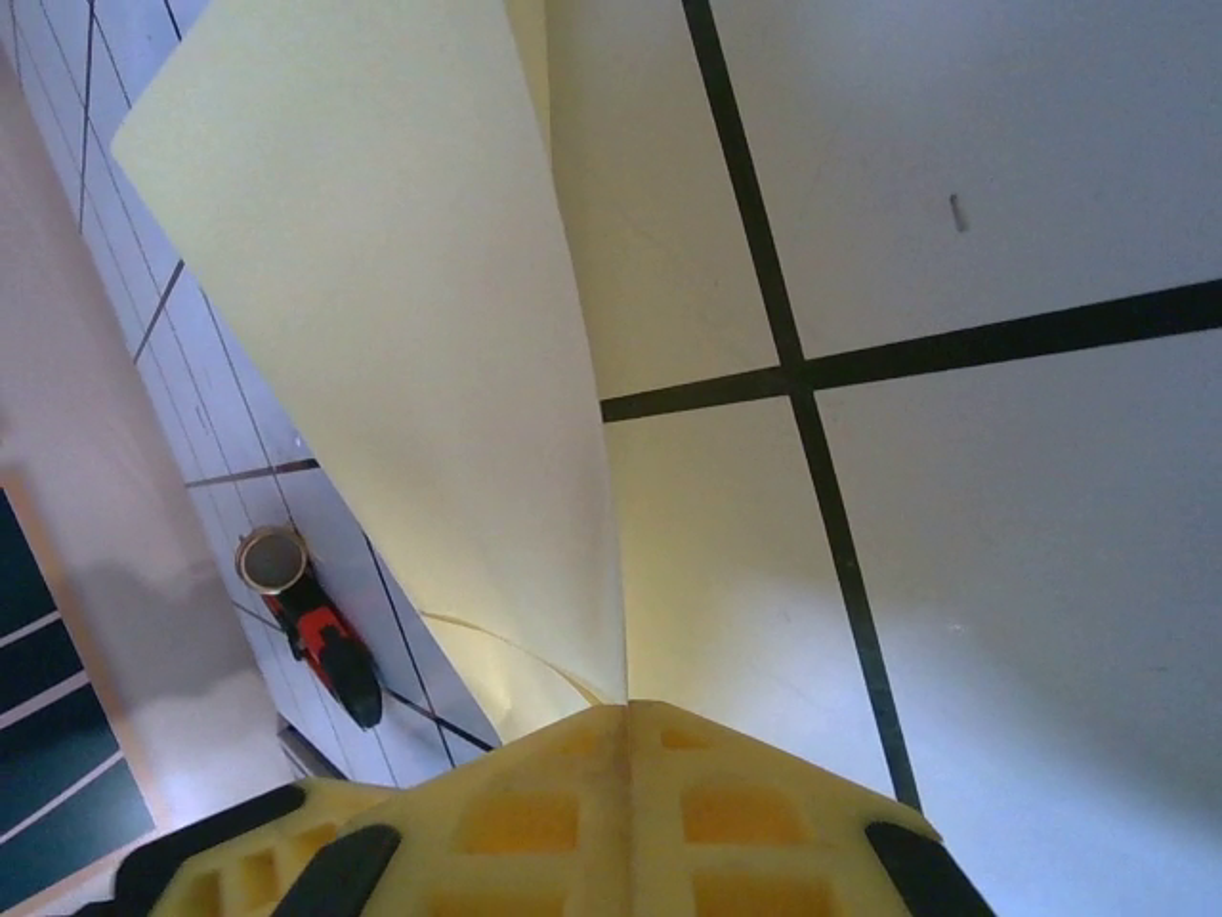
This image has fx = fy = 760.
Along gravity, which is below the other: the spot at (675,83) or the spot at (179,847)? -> The spot at (675,83)
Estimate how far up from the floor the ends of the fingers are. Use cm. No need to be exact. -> 3 centimeters
